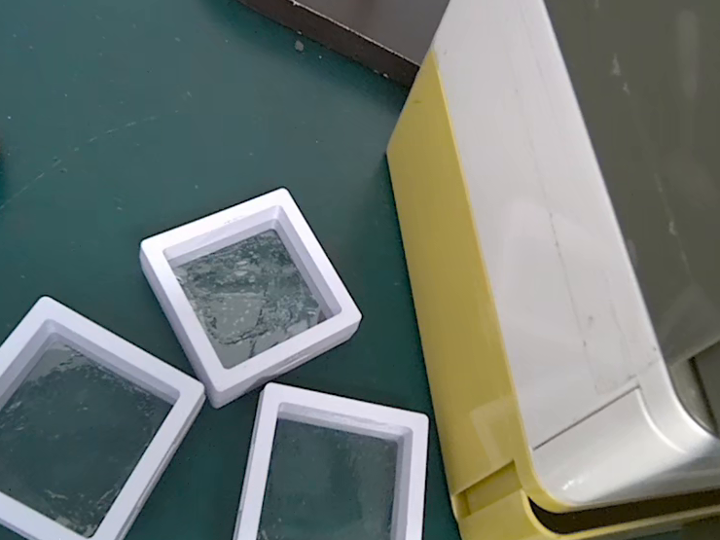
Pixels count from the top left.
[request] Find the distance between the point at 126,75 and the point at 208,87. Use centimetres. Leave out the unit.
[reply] 3.8
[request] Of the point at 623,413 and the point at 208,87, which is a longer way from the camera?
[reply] point at 208,87
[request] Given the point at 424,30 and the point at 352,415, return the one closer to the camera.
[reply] point at 352,415
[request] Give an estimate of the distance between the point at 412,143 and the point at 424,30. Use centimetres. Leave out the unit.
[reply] 9.0
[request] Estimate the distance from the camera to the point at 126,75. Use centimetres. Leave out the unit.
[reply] 32.7
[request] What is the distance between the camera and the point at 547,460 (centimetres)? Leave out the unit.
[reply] 20.9
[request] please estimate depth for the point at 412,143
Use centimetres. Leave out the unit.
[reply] 31.3
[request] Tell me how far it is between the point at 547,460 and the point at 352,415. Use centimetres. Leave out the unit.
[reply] 8.3
